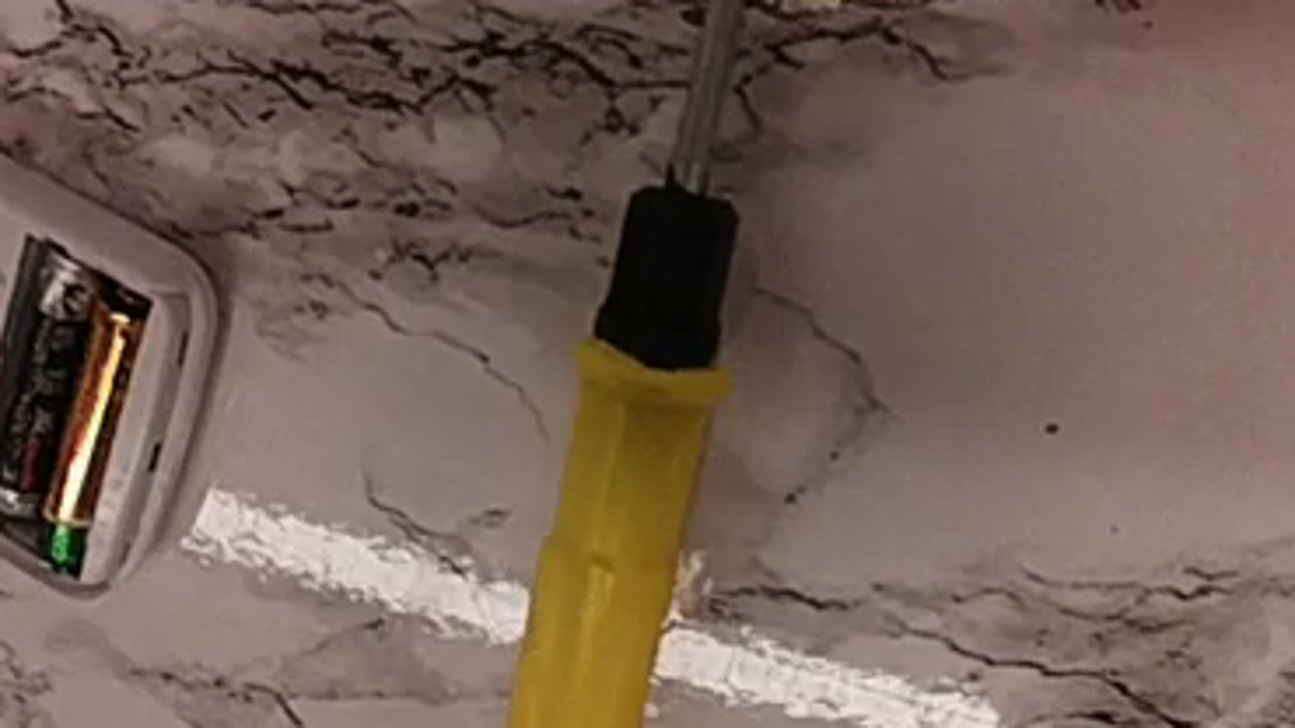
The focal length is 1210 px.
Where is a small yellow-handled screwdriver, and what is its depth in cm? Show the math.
Pixel: (652, 386)
Edges: (597, 330), (714, 352)
Size in the image = √((714 - 597)² + (352 - 330)²) = 119 px
Real size ≈ 1.4 cm
Depth = focal length × real size / size in the image = 1210 × 1.4 / 119 = 14.2 cm
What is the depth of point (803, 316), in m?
0.151
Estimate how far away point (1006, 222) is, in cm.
14.7
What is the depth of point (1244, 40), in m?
0.140
